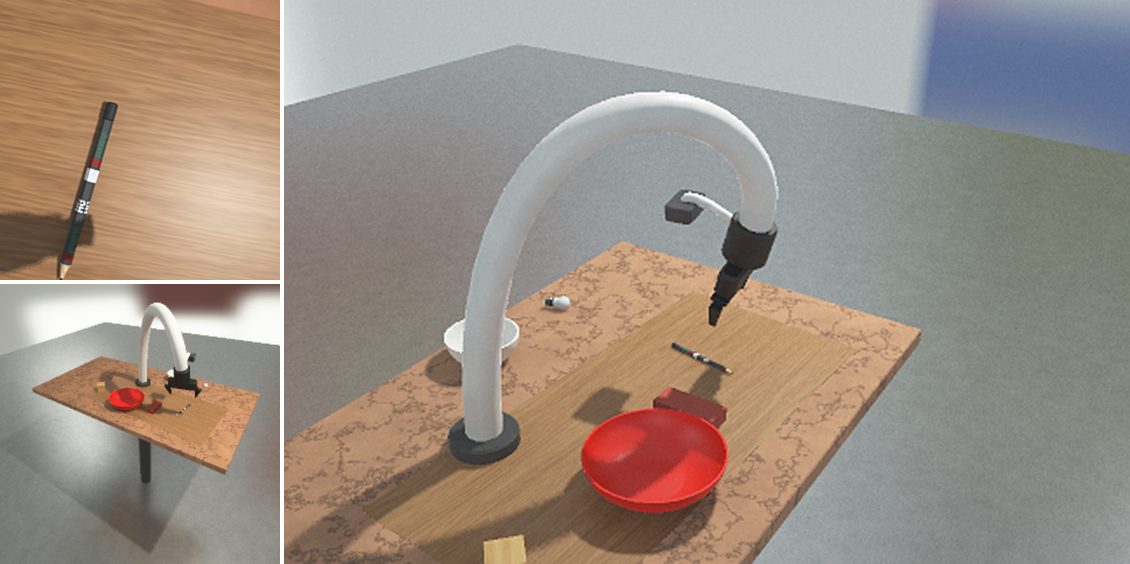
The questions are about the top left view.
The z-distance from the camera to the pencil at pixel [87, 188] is 225 millimeters.
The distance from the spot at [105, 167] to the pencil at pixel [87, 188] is 19 millimeters.
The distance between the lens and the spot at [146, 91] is 242 millimeters.
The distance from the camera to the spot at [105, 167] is 235 millimeters.
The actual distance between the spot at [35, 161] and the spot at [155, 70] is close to 100 millimeters.
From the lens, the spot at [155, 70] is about 243 millimeters away.
